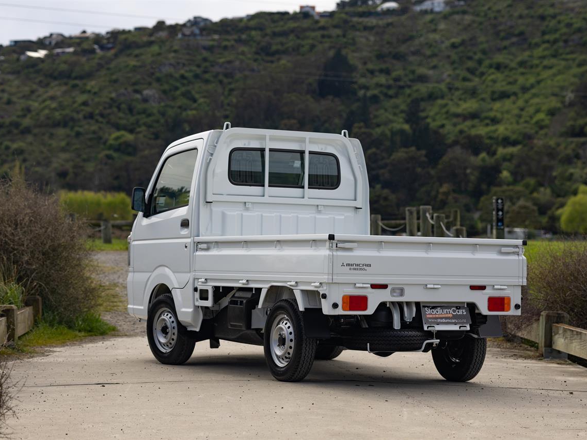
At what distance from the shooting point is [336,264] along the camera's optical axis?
28.2 ft

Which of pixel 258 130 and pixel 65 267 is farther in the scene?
pixel 65 267

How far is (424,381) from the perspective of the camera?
32.7 feet

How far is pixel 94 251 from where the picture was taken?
17.2 m

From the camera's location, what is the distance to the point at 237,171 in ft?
37.0

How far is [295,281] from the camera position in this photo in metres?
9.06

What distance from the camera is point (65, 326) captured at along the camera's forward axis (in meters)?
14.4

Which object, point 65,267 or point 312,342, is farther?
point 65,267

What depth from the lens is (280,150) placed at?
11.5 metres

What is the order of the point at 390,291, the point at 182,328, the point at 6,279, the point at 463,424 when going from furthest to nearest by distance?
the point at 6,279, the point at 182,328, the point at 390,291, the point at 463,424

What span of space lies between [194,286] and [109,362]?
1.68 metres

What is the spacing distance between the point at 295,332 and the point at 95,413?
209cm

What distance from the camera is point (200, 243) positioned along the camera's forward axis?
10680mm

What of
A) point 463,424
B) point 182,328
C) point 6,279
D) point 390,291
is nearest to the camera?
point 463,424

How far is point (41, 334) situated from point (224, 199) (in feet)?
13.6

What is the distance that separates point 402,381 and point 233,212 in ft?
9.16

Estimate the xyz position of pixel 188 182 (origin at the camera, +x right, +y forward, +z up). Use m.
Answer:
(-1.22, 11.29, 0.44)

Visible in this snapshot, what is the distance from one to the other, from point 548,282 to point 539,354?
92 centimetres

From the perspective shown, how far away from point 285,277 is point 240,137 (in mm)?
2648

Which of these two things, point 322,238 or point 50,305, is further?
point 50,305

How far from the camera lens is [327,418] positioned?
24.7 feet

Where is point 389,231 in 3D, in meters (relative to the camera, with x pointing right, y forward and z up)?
(3.51, 35.63, -0.44)

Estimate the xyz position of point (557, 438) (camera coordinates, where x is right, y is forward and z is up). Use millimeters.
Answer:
(1909, 7001, -1577)
